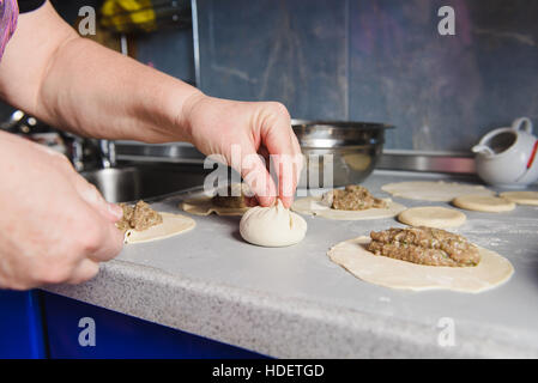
Work out how long the flat dough disc at [418, 273] is.
=> about 14.2 centimetres
Distance of the flat dough disc at [418, 273] relative to the stainless steel bowl at [340, 151]?
=> about 28.5 centimetres
Of the flat dough disc at [418, 273] and the stainless steel bowl, which has the smaller depth?
=> the flat dough disc
